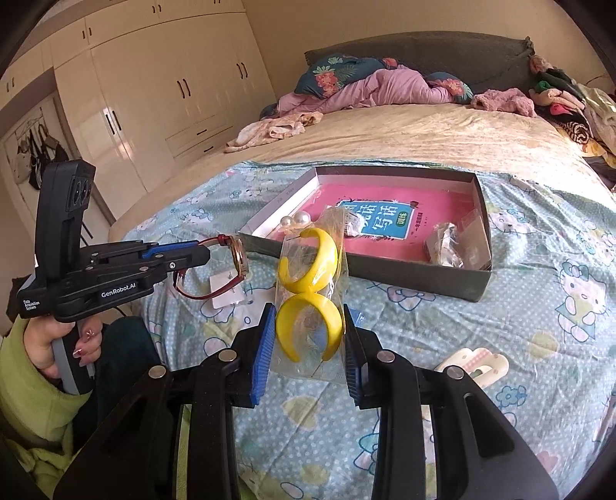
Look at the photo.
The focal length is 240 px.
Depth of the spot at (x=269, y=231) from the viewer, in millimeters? 364 mm
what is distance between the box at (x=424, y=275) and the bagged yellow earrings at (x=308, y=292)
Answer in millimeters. 136 mm
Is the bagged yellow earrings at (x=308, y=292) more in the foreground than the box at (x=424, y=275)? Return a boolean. true
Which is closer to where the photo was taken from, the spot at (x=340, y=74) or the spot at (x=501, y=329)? the spot at (x=501, y=329)
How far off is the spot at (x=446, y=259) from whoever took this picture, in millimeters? 197 mm
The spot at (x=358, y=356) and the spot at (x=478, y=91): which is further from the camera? the spot at (x=478, y=91)
